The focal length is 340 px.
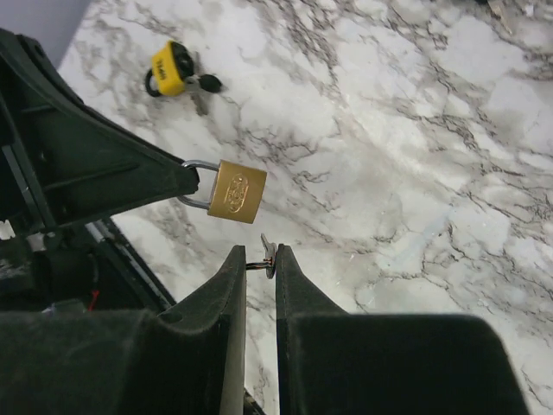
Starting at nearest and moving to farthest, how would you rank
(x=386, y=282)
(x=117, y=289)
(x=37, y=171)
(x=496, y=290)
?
(x=37, y=171) → (x=496, y=290) → (x=386, y=282) → (x=117, y=289)

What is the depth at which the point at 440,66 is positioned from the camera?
0.875ft

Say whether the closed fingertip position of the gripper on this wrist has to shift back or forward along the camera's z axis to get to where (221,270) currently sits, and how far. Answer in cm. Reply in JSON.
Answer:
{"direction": "back", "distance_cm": 3.6}

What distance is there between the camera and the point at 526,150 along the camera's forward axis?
24.1cm

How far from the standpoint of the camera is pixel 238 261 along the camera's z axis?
0.120 meters

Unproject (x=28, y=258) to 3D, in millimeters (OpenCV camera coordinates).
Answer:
(-252, 49, 338)

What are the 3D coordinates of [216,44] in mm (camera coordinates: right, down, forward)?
(-67, -177, 362)

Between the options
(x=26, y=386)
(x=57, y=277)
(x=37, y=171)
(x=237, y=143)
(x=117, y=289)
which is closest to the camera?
(x=26, y=386)

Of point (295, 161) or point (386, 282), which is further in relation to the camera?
point (295, 161)

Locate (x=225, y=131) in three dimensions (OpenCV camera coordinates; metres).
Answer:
(-0.055, -0.081, 0.354)

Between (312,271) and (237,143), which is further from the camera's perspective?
(237,143)

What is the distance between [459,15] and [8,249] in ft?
1.483

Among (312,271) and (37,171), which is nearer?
(37,171)

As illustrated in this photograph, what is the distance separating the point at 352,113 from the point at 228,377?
10.58 inches

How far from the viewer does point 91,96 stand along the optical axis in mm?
450

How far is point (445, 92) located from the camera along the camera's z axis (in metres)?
0.265

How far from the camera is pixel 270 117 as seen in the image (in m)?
0.331

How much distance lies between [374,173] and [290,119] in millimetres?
95

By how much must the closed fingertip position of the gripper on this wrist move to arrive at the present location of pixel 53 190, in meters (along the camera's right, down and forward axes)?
(-0.112, -0.029, 0.027)

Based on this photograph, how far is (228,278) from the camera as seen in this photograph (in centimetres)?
10.3

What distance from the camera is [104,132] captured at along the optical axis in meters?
0.181

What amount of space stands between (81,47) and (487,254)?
54.1 cm

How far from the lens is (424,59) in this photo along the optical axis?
0.271 meters

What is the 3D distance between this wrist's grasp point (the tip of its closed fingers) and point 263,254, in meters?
0.184

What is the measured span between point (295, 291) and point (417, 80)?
24.6 centimetres

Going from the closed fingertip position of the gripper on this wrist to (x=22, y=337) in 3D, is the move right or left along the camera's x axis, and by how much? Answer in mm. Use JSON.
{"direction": "left", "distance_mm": 19}

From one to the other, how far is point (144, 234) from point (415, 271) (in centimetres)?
29.9
